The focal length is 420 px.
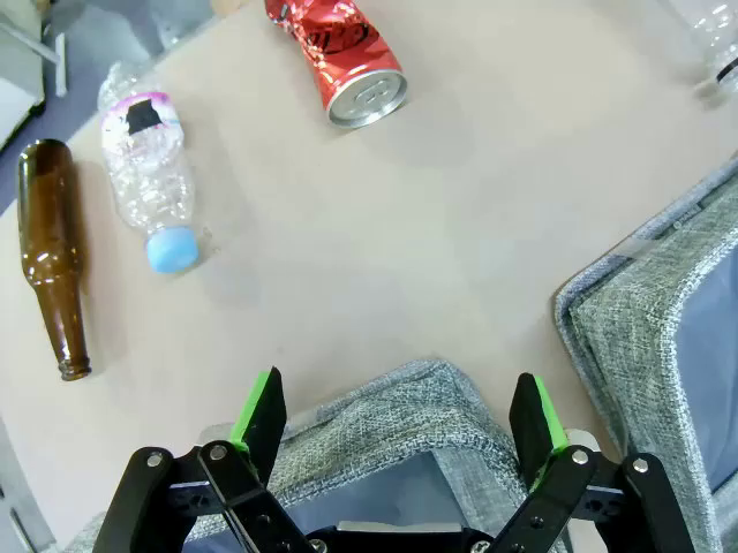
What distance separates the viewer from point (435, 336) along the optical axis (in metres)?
0.236

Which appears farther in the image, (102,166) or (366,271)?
(102,166)

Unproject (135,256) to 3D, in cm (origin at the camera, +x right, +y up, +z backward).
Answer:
(-17.0, 1.9, -27.2)

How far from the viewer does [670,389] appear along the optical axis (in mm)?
120

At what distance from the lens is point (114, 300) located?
272 mm

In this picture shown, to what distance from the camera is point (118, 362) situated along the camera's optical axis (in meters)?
0.268

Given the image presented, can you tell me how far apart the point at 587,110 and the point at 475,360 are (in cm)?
17.7

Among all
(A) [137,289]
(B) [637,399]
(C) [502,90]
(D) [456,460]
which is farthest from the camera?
(A) [137,289]

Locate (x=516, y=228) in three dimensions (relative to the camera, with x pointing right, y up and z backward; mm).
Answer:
(86, 32, -234)

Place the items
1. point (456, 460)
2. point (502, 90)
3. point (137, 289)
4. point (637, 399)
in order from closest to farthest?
point (637, 399)
point (456, 460)
point (502, 90)
point (137, 289)

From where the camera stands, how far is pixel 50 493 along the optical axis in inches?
10.84

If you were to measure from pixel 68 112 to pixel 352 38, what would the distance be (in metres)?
1.548

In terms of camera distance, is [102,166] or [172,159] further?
[102,166]

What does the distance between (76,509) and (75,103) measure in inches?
59.29

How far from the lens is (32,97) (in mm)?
1115

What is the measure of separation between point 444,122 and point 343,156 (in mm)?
67

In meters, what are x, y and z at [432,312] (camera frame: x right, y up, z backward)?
(0.037, -0.017, -0.237)

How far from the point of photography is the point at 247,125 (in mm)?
266

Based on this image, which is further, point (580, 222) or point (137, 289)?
point (137, 289)

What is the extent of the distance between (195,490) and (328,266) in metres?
0.174

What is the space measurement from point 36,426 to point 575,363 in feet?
1.444

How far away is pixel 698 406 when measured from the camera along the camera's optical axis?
197mm

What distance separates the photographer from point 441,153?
0.800ft
